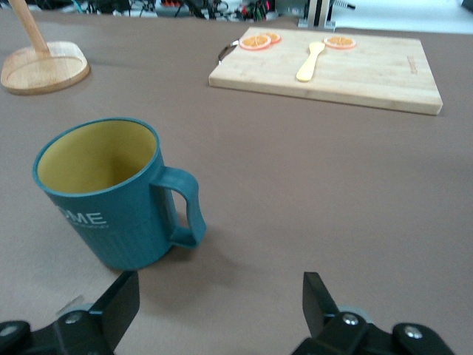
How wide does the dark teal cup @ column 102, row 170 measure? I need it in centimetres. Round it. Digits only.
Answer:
8
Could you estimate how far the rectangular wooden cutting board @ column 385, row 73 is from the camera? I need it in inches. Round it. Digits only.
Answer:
17
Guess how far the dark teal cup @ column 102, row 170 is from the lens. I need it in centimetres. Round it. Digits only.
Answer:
24
